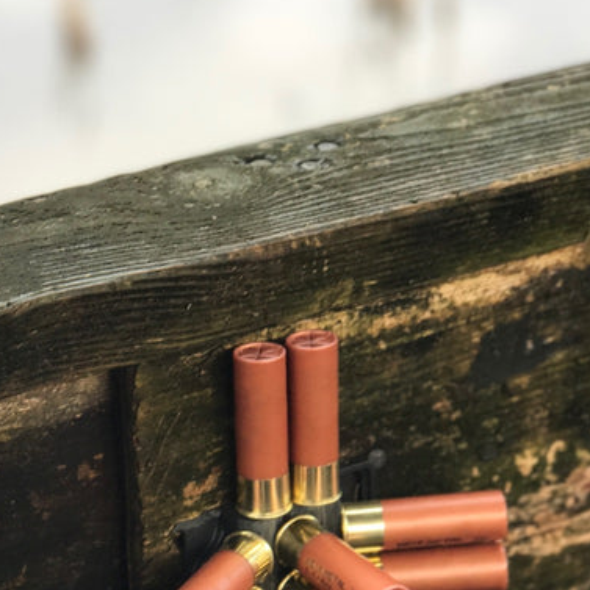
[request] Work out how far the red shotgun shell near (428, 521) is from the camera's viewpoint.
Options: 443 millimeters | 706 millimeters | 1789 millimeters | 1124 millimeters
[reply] 1124 millimeters
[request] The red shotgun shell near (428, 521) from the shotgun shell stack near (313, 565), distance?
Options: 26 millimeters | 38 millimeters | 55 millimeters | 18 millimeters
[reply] 55 millimeters
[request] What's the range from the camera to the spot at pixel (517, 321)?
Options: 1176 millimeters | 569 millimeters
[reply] 1176 millimeters
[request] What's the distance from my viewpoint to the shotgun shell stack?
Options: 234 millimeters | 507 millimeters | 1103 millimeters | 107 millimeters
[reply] 1103 millimeters
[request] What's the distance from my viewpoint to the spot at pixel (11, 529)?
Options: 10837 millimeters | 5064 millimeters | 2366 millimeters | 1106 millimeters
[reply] 1106 millimeters
